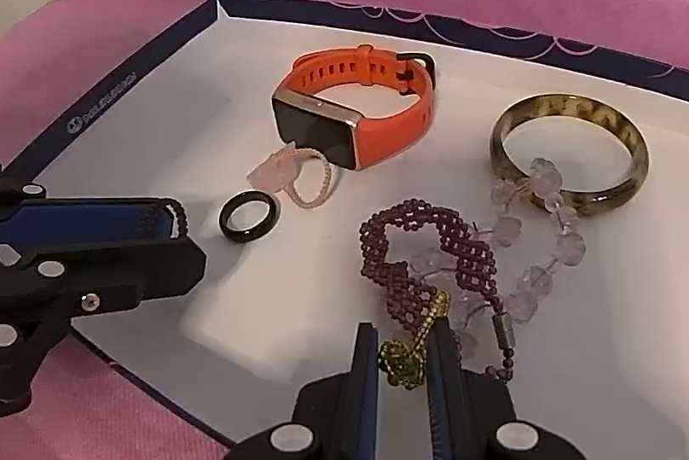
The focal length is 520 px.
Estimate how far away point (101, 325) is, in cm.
16.3
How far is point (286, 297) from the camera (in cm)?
16.6
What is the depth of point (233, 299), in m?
0.167
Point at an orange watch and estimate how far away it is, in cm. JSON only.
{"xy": [354, 141], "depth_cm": 18.8}
